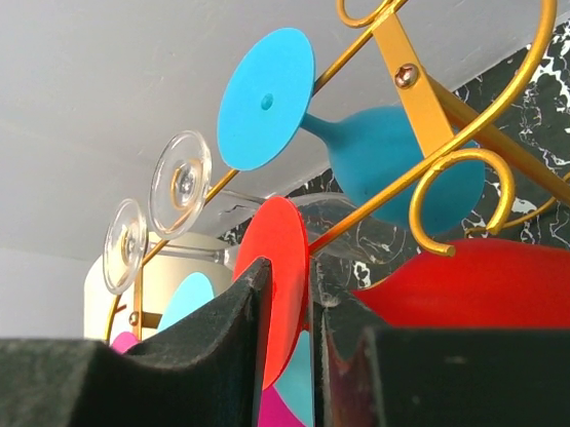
Question: Compare the depth of the surface at (51,295) and the surface at (565,175); which is closer to the camera?
Answer: It looks like the surface at (565,175) is nearer.

Question: How far is the surface at (469,3) to the surface at (51,295)?
Answer: Straight line: 87.7 centimetres.

Question: How far from the camera would you say the surface at (469,3) is?
Answer: Estimated at 44.2 centimetres.

Question: At what distance from the camera does the surface at (139,128) appear?
Answer: The surface at (139,128) sits about 60.6 centimetres away.

